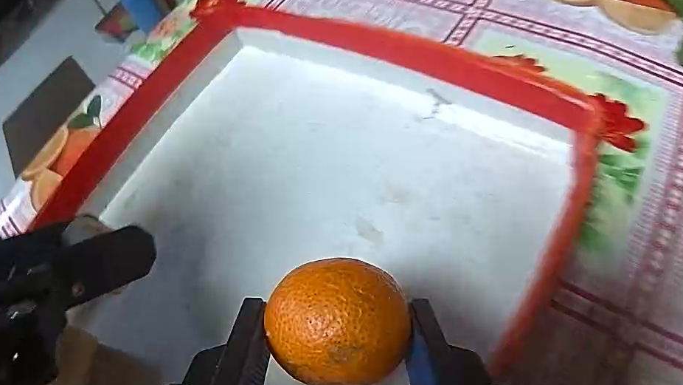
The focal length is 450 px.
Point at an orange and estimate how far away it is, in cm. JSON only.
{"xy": [335, 316], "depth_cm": 9.8}
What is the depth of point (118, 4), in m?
2.026
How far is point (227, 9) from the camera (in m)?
0.229
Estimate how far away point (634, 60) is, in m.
0.171
